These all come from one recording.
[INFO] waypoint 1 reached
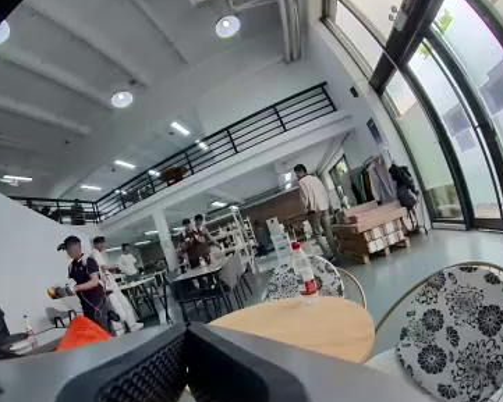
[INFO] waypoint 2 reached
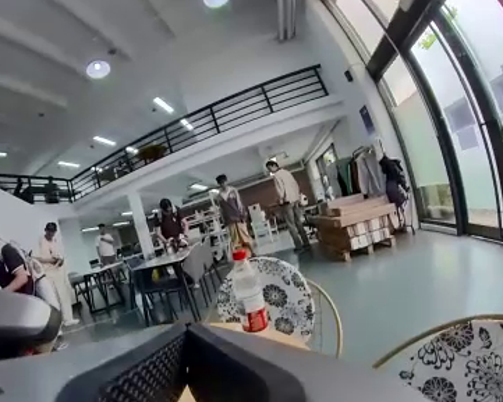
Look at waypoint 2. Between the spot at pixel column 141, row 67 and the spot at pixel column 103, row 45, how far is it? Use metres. 0.98 m
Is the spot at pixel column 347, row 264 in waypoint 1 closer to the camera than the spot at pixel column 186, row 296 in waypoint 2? no
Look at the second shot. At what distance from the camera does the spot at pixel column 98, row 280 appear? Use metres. 2.67 m
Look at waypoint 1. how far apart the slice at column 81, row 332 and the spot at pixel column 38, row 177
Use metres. 7.33 m
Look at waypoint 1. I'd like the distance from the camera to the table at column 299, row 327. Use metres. 0.56 m
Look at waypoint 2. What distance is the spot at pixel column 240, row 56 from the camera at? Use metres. 4.31 m
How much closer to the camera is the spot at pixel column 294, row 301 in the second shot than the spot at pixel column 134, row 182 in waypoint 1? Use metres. 4.66 m
